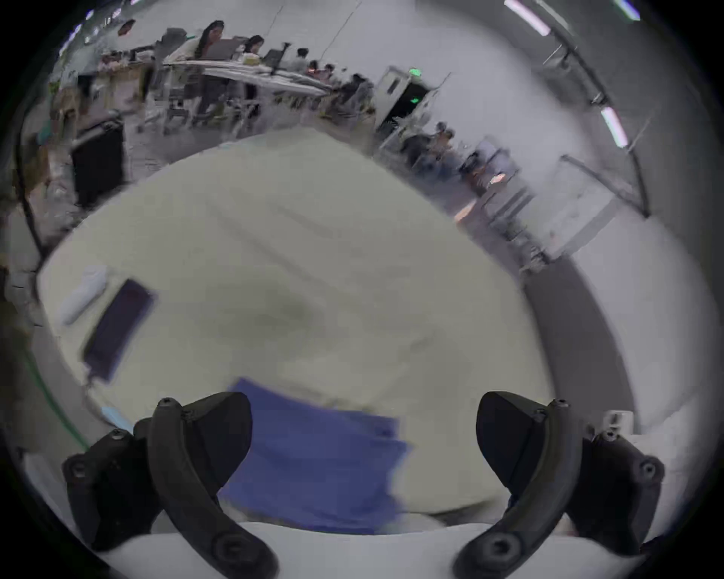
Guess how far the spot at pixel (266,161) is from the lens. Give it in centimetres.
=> 59.4
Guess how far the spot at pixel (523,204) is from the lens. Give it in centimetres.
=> 494.6
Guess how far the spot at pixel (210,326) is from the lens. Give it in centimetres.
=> 27.3
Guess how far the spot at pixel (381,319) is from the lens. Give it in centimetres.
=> 47.0
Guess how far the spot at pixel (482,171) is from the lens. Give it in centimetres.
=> 588.7
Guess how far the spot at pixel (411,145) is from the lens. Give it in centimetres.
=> 377.9
